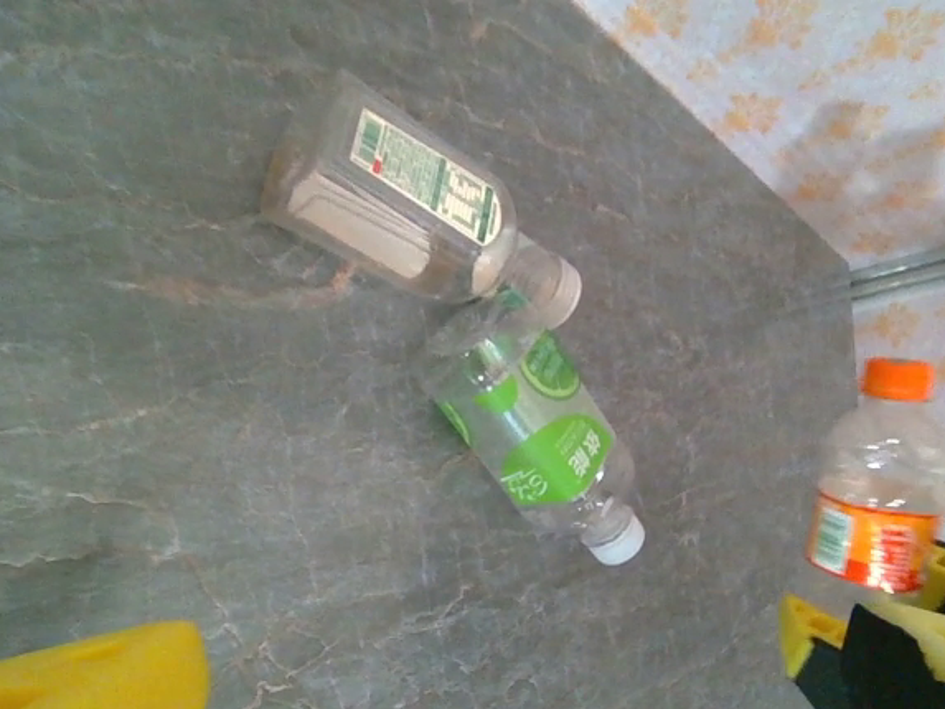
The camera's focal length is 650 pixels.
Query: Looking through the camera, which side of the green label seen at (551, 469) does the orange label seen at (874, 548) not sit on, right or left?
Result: Left.
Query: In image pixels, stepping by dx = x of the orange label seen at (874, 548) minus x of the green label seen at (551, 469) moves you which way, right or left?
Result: Right.
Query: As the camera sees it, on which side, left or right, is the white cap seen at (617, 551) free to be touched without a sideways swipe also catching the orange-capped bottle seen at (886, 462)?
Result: Left.
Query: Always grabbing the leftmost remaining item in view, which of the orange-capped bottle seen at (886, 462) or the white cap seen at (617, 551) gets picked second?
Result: The orange-capped bottle.
